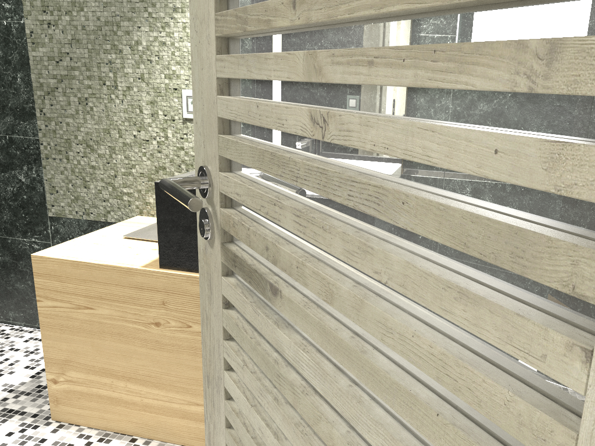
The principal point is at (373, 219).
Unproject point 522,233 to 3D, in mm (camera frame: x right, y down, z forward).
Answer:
(109, 10, 370)

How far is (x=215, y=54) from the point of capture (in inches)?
33.5

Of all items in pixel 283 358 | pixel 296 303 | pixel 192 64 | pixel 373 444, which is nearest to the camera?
pixel 373 444

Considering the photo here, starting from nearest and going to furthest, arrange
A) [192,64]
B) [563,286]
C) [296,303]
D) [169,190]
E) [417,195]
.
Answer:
1. [563,286]
2. [417,195]
3. [296,303]
4. [169,190]
5. [192,64]

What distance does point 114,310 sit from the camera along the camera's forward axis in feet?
6.29

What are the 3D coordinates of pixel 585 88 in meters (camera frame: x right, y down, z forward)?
(0.13, -0.08, 0.32)

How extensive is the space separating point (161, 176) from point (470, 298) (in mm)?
2337

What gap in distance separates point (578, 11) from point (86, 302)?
2.06m

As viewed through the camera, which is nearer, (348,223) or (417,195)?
(417,195)

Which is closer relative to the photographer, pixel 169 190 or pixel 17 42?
pixel 169 190

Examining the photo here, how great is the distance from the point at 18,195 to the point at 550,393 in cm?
303

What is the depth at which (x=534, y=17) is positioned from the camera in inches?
14.5

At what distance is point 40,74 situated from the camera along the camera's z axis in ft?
8.07

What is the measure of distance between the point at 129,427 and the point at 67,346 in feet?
1.33

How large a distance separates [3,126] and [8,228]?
0.54m

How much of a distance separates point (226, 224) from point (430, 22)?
57 centimetres

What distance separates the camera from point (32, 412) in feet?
7.09

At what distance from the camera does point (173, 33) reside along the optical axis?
2.28 metres

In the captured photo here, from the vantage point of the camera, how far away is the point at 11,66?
97.7 inches

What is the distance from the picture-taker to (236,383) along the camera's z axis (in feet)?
3.14

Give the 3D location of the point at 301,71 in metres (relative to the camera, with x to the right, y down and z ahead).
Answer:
(-0.09, -0.18, 0.61)

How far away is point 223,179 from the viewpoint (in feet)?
2.90

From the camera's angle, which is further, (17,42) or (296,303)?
(17,42)
